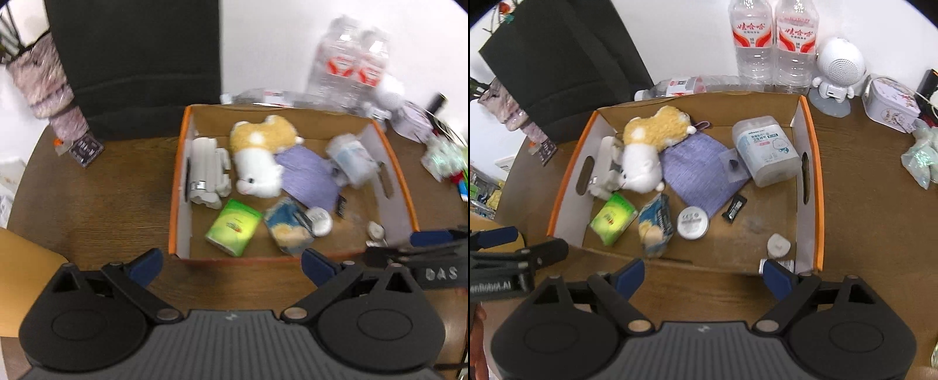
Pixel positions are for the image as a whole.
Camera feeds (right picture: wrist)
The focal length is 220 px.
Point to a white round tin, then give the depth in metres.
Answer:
[692, 223], 0.261 metres

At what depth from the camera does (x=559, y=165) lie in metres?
0.383

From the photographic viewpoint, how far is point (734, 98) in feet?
0.860

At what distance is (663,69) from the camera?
351 millimetres

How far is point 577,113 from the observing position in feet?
1.074

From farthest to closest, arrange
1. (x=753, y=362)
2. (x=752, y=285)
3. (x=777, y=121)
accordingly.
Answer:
(x=777, y=121), (x=752, y=285), (x=753, y=362)

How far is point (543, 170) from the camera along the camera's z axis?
1.292ft

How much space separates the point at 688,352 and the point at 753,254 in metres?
0.213

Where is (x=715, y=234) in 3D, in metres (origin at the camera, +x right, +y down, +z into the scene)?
(0.015, 0.028, 0.266)

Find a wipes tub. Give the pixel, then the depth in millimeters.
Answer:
[766,155], 237 millimeters

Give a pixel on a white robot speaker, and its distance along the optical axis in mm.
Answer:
(838, 73), 223 mm

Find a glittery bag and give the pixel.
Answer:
[921,157]

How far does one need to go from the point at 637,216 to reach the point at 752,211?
0.156 m

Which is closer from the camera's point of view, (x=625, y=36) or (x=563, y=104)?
(x=625, y=36)

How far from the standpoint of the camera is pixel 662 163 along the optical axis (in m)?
0.306

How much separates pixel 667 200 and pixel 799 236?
0.166 meters

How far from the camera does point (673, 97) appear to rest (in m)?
0.275

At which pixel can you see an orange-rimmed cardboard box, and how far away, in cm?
[816, 175], 19.5 cm

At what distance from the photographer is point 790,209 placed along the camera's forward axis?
0.257 m

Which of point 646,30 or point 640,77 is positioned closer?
point 646,30

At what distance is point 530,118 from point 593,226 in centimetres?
31.5

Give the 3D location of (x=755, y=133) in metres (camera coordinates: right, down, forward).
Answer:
(0.064, -0.095, 0.249)

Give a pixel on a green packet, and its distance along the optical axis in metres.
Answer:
(613,218), 0.279 metres
